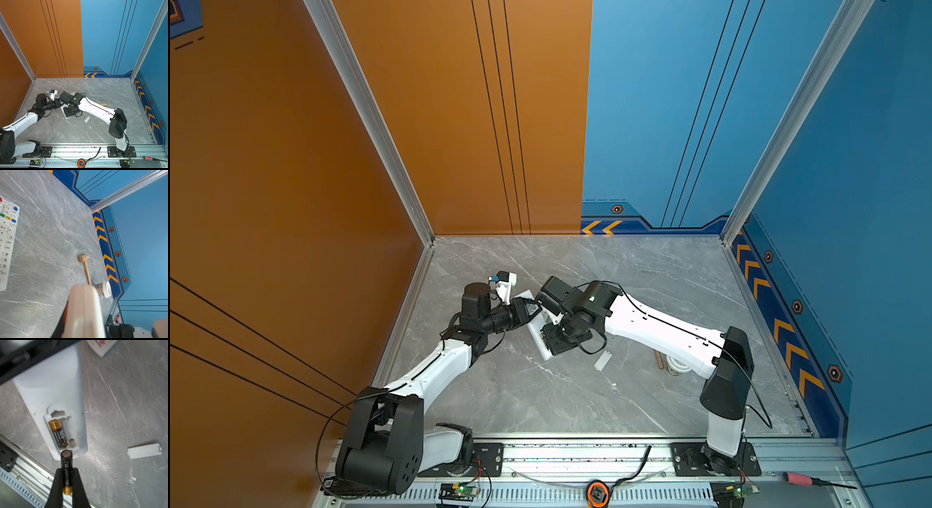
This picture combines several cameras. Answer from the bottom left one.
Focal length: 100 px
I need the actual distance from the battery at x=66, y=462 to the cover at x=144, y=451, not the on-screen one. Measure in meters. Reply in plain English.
Straight-line distance, the battery at x=66, y=462 to the cover at x=144, y=451: 0.212 m.

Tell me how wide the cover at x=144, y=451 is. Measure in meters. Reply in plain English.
The width across the cover at x=144, y=451 works out to 0.024 m.

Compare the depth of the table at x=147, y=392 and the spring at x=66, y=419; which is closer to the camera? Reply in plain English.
Depth-wise, of the table at x=147, y=392 and the spring at x=66, y=419, the nearer is the spring.

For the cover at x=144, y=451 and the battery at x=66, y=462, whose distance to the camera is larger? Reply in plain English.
Depth comparison of the cover at x=144, y=451 and the battery at x=66, y=462: the farther is the cover.

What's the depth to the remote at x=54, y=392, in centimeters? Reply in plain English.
The estimated depth of the remote at x=54, y=392 from the camera is 7.2 cm.

